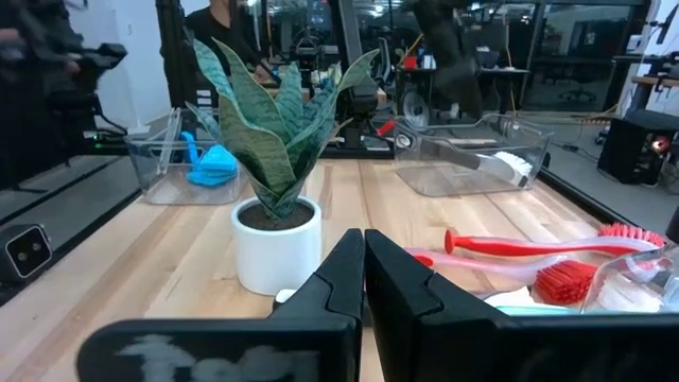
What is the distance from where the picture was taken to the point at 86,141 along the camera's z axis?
763 millimetres

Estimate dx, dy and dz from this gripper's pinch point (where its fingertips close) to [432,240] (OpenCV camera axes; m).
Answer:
(0.115, 0.049, 0.351)

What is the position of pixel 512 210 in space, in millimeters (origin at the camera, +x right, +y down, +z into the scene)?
(275, 33, 542)

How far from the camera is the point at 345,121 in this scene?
29.17 inches

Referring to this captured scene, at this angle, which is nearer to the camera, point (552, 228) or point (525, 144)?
point (552, 228)

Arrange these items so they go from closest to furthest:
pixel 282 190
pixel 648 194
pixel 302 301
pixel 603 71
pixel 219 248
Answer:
pixel 302 301 < pixel 282 190 < pixel 219 248 < pixel 648 194 < pixel 603 71

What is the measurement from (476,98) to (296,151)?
1.201ft

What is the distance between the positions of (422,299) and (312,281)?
0.022 metres

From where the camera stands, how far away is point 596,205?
530mm

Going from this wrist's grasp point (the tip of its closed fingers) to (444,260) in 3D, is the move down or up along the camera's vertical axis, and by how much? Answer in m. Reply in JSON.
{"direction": "down", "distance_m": 0.066}

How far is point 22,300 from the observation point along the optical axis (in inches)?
13.42

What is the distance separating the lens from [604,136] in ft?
12.754

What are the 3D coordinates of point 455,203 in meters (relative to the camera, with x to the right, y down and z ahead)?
(0.192, 0.022, 0.565)

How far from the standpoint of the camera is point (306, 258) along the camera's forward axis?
1.173ft

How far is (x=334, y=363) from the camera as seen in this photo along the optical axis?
34mm

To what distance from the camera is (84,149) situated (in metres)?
0.762

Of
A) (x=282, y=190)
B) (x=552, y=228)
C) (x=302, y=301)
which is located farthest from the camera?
(x=552, y=228)

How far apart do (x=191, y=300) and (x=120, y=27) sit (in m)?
4.139

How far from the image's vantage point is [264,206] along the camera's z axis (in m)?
0.355

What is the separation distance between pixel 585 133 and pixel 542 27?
1437 mm

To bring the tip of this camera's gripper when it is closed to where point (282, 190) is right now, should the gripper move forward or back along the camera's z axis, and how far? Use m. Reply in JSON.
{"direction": "forward", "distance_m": 0.223}

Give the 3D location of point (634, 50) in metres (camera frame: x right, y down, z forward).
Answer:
(3.257, -1.525, 3.754)

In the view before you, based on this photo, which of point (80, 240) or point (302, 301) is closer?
point (302, 301)

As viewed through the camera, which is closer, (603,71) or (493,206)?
(493,206)

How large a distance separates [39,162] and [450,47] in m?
3.673

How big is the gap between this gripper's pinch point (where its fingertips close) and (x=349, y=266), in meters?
0.032

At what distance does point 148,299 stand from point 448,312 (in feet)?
1.206
